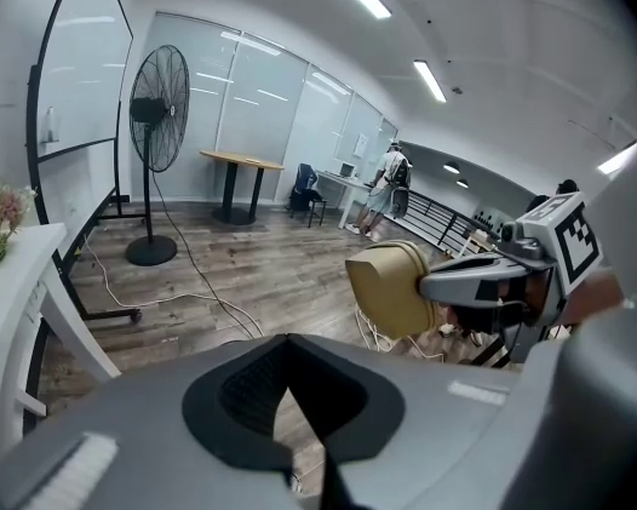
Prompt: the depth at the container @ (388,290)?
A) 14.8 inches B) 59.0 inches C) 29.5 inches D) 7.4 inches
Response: D)

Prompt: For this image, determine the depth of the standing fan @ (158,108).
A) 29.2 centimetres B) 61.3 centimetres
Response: B)

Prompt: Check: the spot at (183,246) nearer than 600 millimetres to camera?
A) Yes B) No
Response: B)

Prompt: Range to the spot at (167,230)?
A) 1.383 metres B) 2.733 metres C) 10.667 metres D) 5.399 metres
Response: A)

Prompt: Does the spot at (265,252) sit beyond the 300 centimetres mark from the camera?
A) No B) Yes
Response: A)

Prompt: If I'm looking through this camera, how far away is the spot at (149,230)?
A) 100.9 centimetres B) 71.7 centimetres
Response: A)

